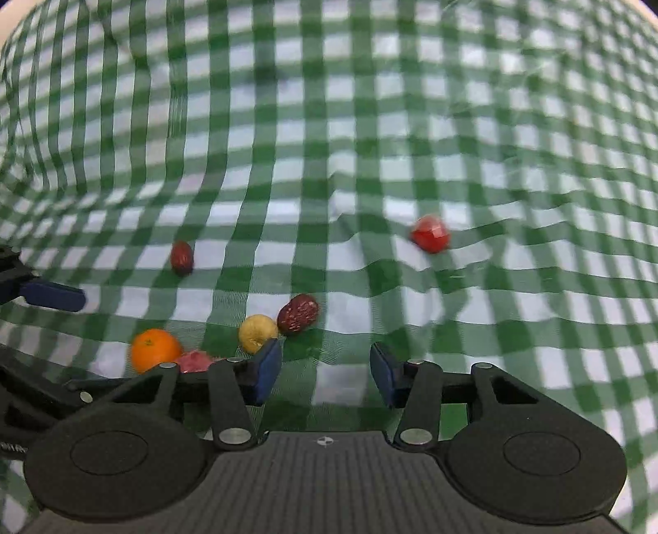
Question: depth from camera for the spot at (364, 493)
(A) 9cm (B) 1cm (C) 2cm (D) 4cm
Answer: D

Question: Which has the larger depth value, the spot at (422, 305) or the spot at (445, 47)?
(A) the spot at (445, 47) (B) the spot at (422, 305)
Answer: A

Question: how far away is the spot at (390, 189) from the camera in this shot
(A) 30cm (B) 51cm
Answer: A

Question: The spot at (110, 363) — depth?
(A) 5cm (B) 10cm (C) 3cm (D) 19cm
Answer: D

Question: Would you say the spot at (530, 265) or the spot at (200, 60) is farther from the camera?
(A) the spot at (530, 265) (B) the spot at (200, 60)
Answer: B

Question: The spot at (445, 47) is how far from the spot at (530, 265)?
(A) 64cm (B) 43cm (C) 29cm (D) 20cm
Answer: C

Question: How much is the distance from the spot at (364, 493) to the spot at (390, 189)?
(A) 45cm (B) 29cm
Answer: B

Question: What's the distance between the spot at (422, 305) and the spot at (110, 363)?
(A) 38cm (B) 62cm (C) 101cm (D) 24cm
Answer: D

